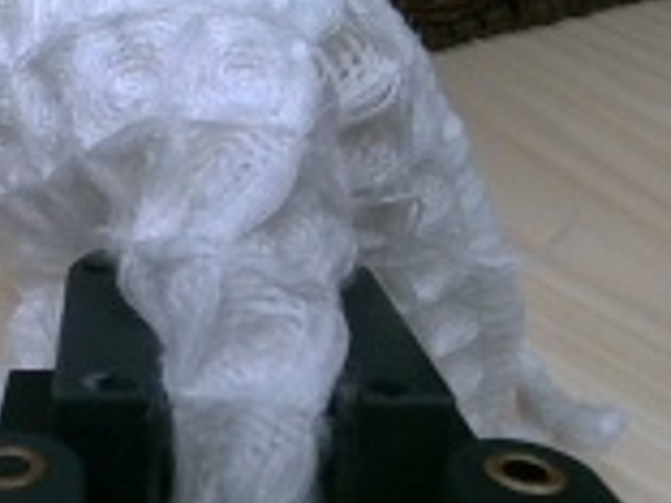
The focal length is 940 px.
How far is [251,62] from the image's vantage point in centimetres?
8.9

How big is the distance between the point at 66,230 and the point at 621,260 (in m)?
0.141

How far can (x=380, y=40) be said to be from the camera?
0.330 ft

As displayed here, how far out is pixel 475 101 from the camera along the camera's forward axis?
0.233 m

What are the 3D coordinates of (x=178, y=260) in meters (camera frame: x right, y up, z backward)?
(-0.014, -0.001, -0.084)

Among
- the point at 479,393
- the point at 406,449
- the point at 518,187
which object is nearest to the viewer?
the point at 406,449

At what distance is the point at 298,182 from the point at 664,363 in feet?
0.427

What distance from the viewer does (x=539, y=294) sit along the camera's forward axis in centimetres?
20.2

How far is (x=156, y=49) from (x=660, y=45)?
195mm

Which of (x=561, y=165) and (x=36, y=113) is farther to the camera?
(x=561, y=165)

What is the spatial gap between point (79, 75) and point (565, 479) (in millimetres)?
56

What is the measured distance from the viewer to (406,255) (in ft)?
0.393

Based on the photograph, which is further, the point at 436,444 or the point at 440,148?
the point at 440,148

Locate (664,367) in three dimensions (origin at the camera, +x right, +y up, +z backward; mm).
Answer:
(61, -22, -197)

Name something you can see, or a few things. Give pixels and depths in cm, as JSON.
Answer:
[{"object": "white knitted cloth", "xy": [178, 101], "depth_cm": 8.7}]

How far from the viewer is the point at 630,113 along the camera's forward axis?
23.9 cm

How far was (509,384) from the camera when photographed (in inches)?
6.03

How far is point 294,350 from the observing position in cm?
8.4
